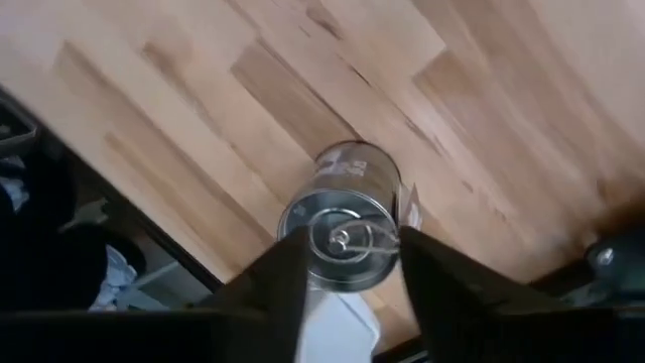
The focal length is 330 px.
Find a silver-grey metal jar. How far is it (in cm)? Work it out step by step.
Location: (350, 192)
Endpoints: (283, 213), (396, 218)
Span in the image = sqrt((396 - 283)**2 + (218 - 213)**2) = 113 px
Real span ~ 6.7 cm
Distance = focal length * real span / span in the image = 330 * 6.7 / 113 = 19.6 cm
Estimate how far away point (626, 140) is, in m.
0.227
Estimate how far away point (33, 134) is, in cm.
31.3
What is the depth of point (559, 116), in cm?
22.9
